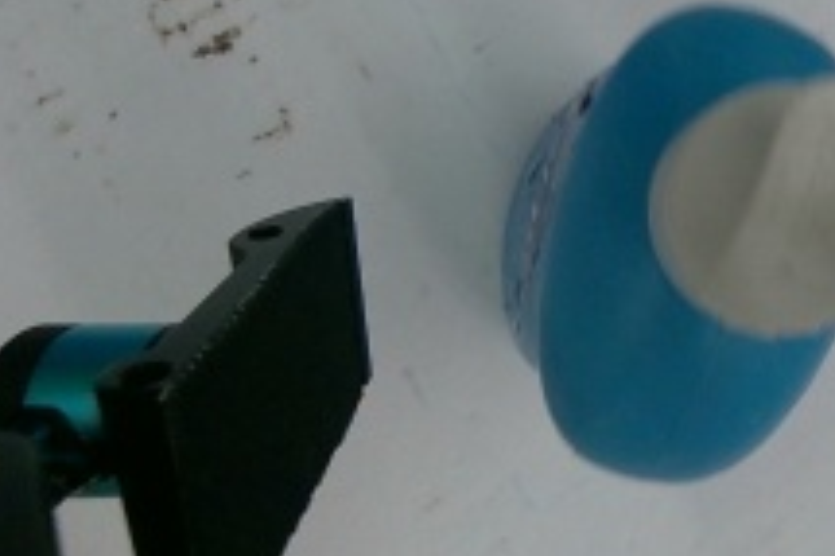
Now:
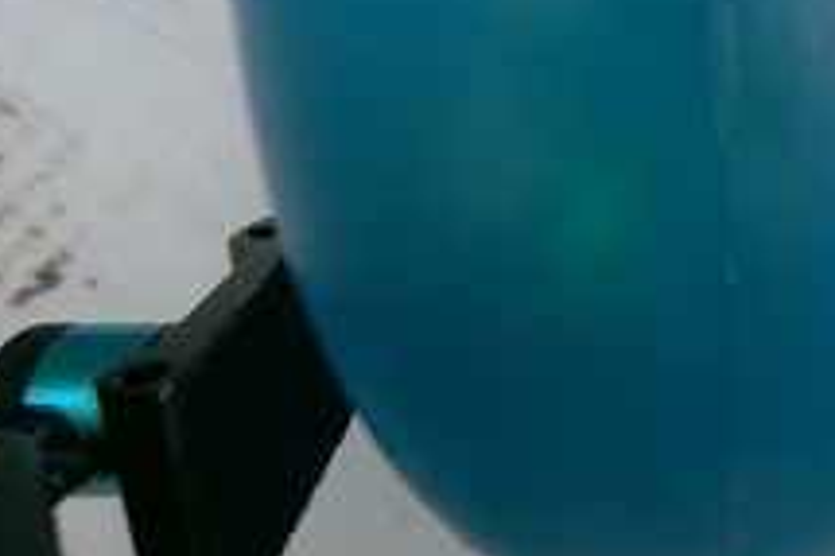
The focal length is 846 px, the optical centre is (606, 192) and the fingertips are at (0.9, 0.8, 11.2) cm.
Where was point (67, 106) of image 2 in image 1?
out of view
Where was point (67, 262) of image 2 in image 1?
[238, 37]
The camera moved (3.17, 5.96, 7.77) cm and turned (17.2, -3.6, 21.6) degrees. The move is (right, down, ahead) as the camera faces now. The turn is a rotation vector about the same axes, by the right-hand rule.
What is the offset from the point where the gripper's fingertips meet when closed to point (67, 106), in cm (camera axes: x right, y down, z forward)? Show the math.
Match in image 1: out of view, so can't triangulate
Depth ≈ 21.8 cm
Right of the camera = (x - centre x) * depth / focal length = (67 - 606) * 21.8 / 846 = -13.9 cm
Down from the camera = (y - centre y) * depth / focal length = (106 - 192) * 21.8 / 846 = -2.2 cm
Offset = (right, down, depth) - fingertips = (-13.9, -2.2, 21.8) - (0.9, 0.8, 11.2) = (-14.8, -3.0, 10.6) cm
Between the fingers? no
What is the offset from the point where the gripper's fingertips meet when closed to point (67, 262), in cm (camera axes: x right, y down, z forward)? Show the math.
Match in image 1: (238, 37)
Lens distortion: small
With the camera's turn undone = (238, 37) rotated by (-17.2, 3.6, -21.6) degrees = (311, 423)
Disparity in x = 311 - 67 = 244 px
Pixels from centre = 311 - 606 = -295 px
Depth = (focal length * move right - pixels from centre * move ahead) / disparity = (846 * 3.17 - (-295) * 7.77) / 244 = (2681.82 - (-2292.15)) / 244 = 4973.97 / 244 = 20.4 cm
Right of the camera = (x - centre x) * depth / focal length = (67 - 606) * 20.4 / 846 = -13.0 cm
Down from the camera = (y - centre y) * depth / focal length = (262 - 192) * 20.4 / 846 = 1.7 cm
Offset = (right, down, depth) - fingertips = (-13.0, 1.7, 20.4) - (0.9, 0.8, 11.2) = (-13.9, 0.9, 9.2) cm
Between the fingers? no
